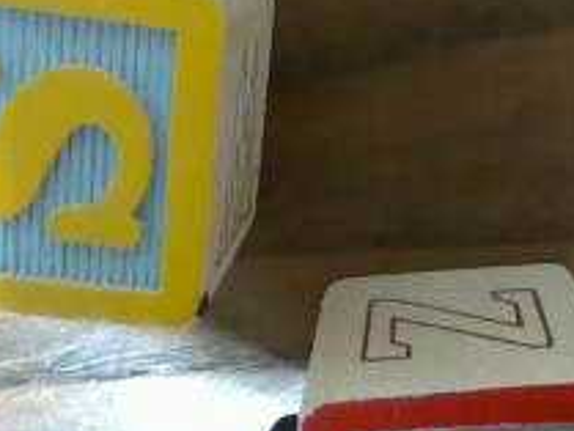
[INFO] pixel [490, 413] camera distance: 0.078 metres
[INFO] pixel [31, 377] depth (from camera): 0.118 metres
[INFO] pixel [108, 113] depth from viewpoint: 0.075 metres
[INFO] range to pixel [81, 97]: 0.075 metres
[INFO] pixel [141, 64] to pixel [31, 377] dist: 0.057 metres
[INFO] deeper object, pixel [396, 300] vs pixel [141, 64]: pixel [396, 300]
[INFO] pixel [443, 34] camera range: 0.099 metres
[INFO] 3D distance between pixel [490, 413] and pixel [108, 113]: 0.041 metres
